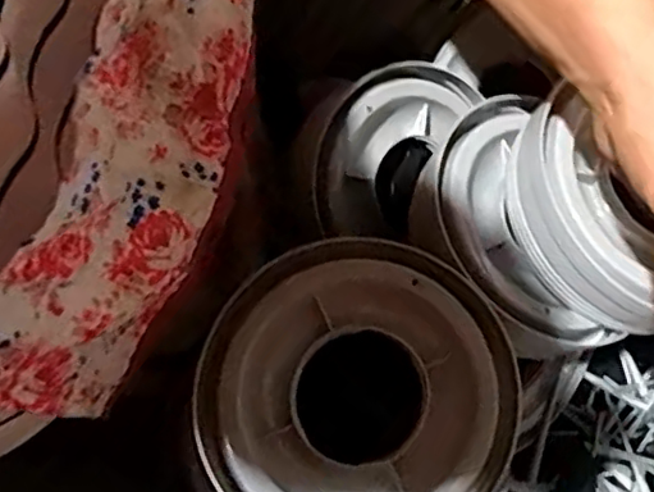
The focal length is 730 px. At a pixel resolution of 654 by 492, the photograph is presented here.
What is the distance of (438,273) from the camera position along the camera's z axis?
384 mm

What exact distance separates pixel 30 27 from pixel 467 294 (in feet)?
0.78

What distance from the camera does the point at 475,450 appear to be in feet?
1.20

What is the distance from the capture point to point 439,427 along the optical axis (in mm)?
369

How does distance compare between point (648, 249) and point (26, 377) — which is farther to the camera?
point (648, 249)

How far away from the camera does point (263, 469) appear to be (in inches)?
14.01

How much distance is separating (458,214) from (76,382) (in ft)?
0.72

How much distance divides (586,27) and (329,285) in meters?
0.17

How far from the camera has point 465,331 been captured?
1.237 feet

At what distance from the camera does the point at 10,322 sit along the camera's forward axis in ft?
0.82

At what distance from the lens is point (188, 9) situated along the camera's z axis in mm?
304

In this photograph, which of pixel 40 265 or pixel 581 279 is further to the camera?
pixel 581 279

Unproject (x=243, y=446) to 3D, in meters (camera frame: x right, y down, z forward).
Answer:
(-0.039, 0.098, 0.358)

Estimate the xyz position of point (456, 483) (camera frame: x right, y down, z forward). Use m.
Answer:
(0.066, 0.120, 0.360)

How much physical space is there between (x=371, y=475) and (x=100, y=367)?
0.459ft

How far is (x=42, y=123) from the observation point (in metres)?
0.26

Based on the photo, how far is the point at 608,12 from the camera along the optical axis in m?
0.29

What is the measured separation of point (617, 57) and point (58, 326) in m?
0.23

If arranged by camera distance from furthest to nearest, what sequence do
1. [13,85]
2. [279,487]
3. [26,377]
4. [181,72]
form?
[279,487]
[181,72]
[26,377]
[13,85]

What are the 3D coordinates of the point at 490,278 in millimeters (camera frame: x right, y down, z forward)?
(93, 19, 403)

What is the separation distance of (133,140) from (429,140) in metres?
0.25

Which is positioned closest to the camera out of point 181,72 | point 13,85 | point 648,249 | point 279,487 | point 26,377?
point 13,85

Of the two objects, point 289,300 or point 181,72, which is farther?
point 289,300
